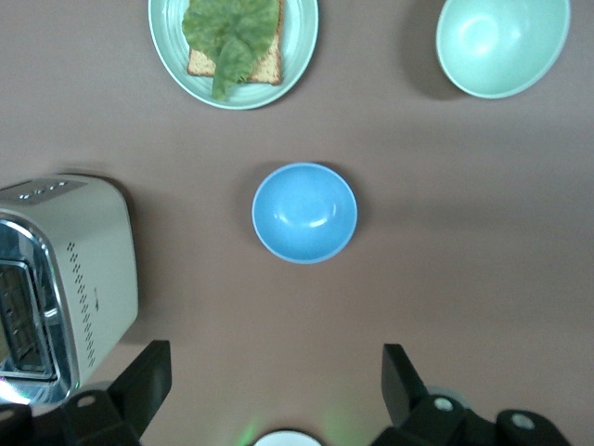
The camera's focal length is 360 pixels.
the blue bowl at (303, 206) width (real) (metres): 0.136
